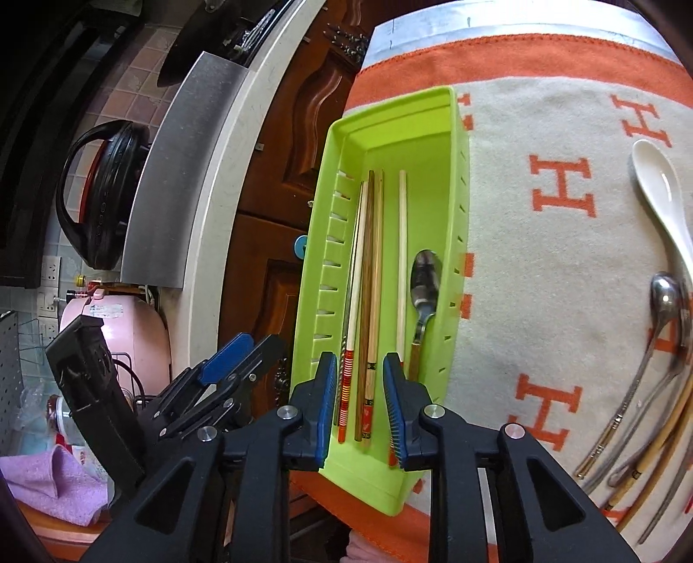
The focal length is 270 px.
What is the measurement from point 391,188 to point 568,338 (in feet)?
0.582

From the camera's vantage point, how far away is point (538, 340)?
0.446ft

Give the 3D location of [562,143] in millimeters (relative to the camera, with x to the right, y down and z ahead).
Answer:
(143, -109, 121)

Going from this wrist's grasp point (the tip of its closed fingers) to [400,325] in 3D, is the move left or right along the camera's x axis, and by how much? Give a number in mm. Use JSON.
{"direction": "right", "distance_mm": 30}

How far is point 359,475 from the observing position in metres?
0.179

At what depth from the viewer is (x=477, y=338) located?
0.163m

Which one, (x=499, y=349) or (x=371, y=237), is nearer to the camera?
(x=499, y=349)

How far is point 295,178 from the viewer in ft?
1.175

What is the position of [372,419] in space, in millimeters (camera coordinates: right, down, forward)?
(12, 102, 207)

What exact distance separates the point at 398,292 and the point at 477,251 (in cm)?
6.5

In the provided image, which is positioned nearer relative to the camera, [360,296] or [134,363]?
[360,296]

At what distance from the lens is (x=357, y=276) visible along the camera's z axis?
22.3 cm

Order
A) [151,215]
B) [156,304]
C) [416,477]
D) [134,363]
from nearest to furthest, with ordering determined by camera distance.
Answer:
[416,477]
[151,215]
[134,363]
[156,304]

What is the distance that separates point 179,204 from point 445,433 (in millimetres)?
359

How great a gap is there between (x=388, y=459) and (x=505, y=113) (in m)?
0.296

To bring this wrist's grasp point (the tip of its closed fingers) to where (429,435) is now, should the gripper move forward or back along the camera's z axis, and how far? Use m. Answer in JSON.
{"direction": "back", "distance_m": 0.056}

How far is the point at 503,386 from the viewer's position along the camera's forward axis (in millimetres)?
148

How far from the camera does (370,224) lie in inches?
8.59

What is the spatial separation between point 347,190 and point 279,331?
9.56 inches

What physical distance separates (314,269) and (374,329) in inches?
2.67

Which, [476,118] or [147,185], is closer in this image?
[476,118]

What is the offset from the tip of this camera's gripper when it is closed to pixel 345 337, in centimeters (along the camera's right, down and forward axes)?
(-1.2, -0.2, 9.9)

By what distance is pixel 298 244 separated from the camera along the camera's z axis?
1.244ft

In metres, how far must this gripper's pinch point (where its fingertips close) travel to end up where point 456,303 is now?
0.076

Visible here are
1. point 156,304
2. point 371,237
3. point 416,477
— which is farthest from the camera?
point 156,304

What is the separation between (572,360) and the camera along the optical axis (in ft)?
0.392

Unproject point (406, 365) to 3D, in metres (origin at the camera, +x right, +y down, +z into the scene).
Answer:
(0.035, 0.050, 0.192)
